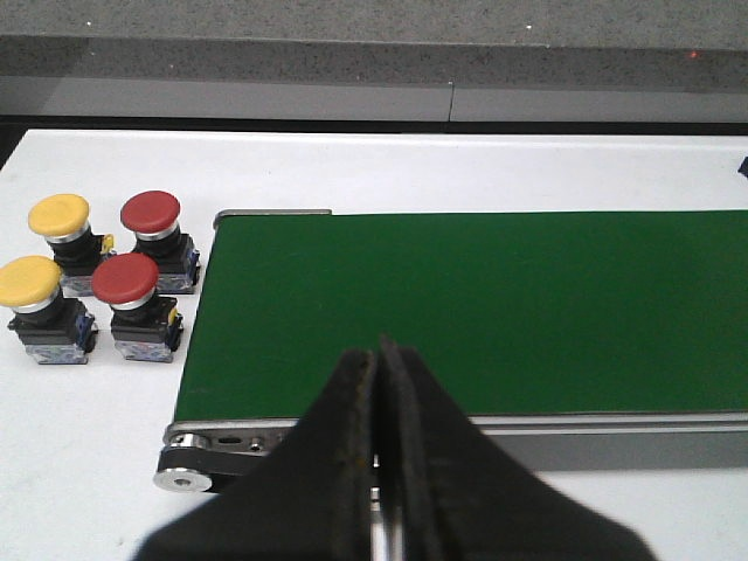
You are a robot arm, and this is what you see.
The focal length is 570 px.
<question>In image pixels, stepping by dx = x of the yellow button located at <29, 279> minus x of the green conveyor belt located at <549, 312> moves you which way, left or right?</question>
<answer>left</answer>
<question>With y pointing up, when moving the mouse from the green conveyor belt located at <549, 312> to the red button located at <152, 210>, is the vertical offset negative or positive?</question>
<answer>positive</answer>
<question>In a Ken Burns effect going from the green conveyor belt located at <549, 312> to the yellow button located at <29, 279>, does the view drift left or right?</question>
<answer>left</answer>
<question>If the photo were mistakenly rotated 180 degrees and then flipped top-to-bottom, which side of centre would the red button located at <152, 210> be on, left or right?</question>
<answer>right</answer>
